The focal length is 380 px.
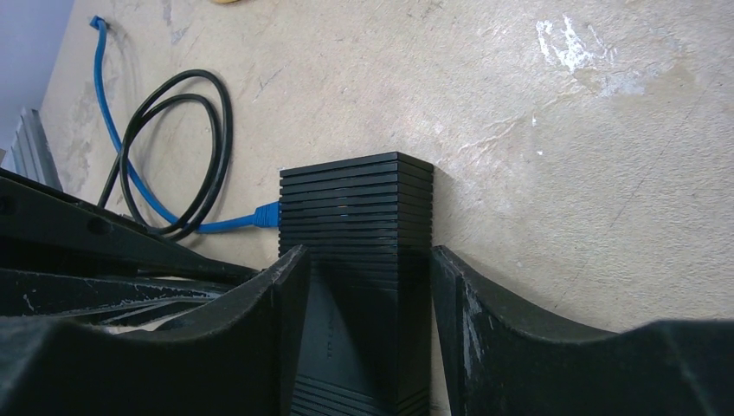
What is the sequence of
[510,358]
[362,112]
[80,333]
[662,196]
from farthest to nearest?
[362,112], [662,196], [510,358], [80,333]

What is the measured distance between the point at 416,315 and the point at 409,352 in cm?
1.4

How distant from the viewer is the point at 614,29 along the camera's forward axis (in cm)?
12.4

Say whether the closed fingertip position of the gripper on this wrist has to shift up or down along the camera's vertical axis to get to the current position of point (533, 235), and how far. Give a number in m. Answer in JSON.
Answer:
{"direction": "up", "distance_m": 0.018}

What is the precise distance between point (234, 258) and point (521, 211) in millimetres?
174

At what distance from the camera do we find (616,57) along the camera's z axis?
0.12m

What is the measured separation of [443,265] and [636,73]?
0.09 meters

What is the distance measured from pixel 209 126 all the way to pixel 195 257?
0.12 m

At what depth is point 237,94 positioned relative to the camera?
251 mm

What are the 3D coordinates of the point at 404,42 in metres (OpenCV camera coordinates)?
(0.014, -0.080, 0.175)

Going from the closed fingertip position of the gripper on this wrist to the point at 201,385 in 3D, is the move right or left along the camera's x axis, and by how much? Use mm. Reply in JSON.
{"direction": "left", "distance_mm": 24}

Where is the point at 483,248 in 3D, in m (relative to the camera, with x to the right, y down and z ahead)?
(0.042, 0.013, 0.143)

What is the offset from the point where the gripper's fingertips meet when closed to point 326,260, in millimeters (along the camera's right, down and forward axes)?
(-17, -7, 4)

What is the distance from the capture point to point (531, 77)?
0.456ft

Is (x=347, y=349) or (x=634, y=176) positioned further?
(x=347, y=349)

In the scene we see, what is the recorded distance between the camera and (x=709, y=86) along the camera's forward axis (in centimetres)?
10.9

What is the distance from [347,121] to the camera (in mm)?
190

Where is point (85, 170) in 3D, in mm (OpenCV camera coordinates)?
(-321, -48, 413)

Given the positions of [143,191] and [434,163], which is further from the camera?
[143,191]

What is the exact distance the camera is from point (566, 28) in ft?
0.44

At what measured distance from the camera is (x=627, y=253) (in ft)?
0.38

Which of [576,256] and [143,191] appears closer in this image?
[576,256]

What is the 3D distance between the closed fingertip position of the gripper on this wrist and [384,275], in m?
0.01

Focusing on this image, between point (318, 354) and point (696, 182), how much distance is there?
0.462 feet

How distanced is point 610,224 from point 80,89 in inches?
22.15

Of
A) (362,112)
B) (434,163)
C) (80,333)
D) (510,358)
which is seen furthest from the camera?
(362,112)

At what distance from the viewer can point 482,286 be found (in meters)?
0.10
